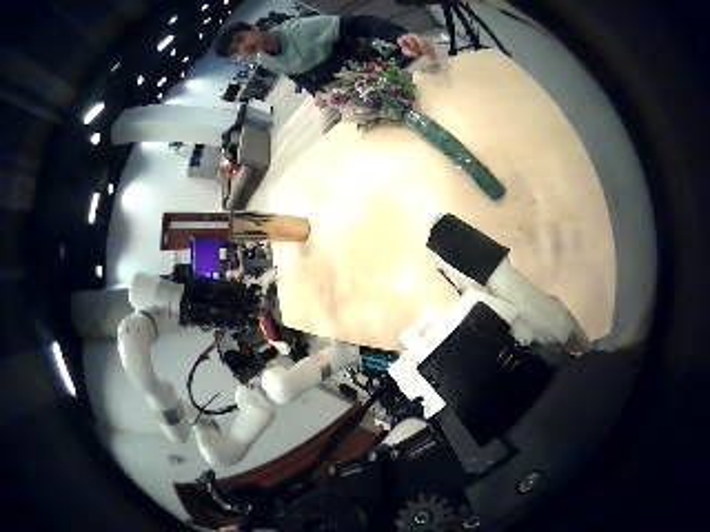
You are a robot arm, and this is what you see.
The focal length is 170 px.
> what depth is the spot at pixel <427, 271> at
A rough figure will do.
36 centimetres.
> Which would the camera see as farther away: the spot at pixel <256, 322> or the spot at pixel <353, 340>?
The spot at pixel <353, 340>.
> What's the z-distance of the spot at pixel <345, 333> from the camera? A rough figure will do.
54 centimetres.
